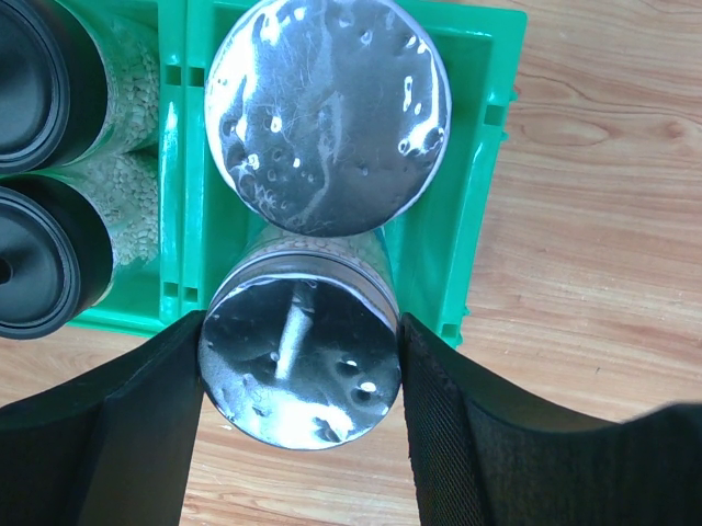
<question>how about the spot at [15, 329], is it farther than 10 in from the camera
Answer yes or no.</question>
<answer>no</answer>
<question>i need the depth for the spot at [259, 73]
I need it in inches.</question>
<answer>about 4.0 in</answer>
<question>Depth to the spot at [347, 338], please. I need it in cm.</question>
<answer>about 12.2 cm</answer>
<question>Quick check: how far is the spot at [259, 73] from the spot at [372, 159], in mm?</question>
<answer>about 31 mm</answer>
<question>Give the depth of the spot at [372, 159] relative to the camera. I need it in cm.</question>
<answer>about 10.8 cm</answer>
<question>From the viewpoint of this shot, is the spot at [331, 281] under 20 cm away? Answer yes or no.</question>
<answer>yes</answer>
